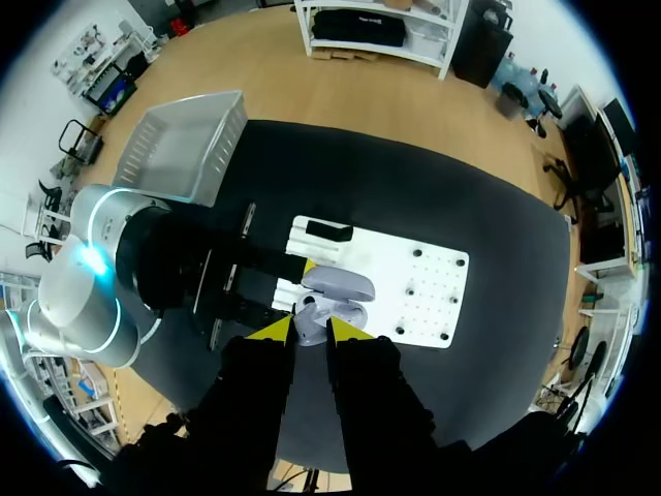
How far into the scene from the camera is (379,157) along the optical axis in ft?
1.166

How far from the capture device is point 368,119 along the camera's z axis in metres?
1.205

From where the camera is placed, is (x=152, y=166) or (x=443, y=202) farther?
(x=152, y=166)

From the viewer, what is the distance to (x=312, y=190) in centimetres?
35.8

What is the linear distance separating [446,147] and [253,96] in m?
1.414

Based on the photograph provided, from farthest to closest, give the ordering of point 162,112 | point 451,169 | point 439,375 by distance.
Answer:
point 162,112, point 451,169, point 439,375

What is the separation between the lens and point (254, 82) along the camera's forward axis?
138.3 centimetres

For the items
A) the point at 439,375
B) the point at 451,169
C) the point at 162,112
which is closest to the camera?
the point at 439,375

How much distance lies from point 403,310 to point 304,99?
1.481m

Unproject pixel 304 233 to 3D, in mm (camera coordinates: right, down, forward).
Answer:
(-21, -12, 339)

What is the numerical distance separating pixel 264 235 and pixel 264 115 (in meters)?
1.300

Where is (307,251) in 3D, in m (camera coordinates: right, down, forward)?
(-0.016, 0.016, 0.334)

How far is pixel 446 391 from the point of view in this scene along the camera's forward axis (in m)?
0.268

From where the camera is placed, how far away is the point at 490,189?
0.320 meters

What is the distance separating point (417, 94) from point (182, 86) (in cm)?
225.5

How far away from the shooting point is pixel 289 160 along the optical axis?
374 mm

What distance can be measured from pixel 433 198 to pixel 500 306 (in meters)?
0.240

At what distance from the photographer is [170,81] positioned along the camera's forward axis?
5.291 feet

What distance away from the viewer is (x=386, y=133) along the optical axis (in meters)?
1.173

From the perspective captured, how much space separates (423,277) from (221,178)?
39.7 cm

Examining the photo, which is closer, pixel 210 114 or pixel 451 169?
pixel 451 169

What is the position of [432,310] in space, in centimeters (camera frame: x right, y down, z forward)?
(17.8, 10.8, 29.6)
